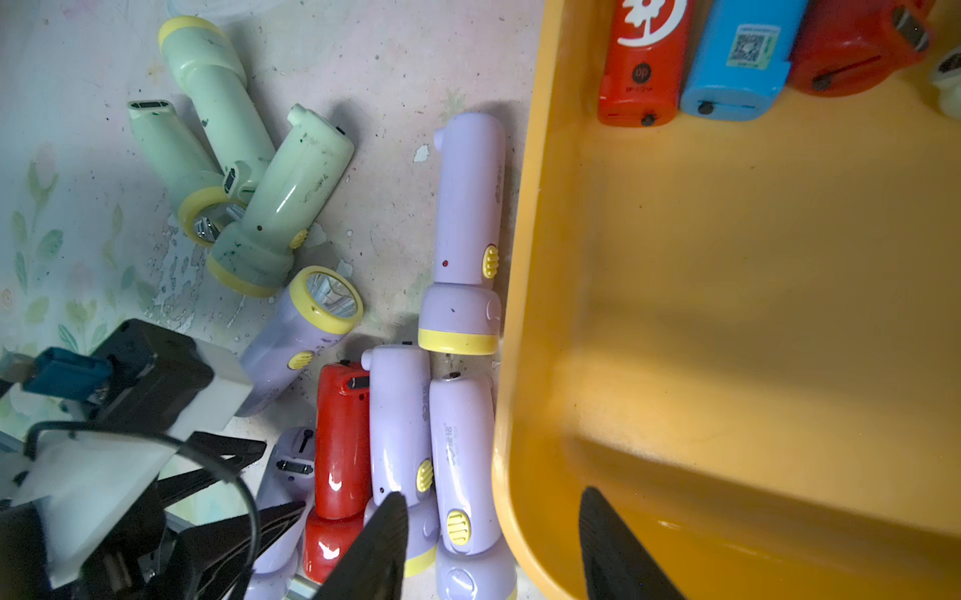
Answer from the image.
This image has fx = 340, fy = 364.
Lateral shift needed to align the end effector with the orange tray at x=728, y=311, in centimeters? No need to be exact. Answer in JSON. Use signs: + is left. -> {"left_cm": -12}
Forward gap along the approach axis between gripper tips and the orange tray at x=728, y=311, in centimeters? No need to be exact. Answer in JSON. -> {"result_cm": 9}
